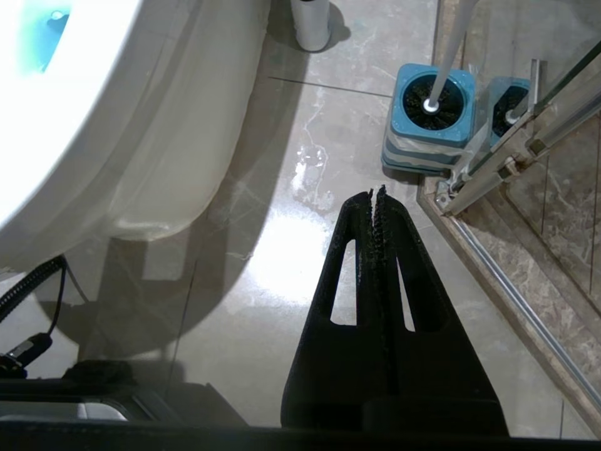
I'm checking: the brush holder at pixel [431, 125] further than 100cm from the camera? No.
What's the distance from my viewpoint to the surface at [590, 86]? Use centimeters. Looks like 25.2cm.
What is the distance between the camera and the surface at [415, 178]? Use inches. I'd estimate 25.9in.
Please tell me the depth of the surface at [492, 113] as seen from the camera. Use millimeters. Estimated at 418mm.
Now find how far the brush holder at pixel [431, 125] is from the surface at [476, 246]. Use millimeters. It comes to 203mm.
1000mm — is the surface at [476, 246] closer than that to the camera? Yes.
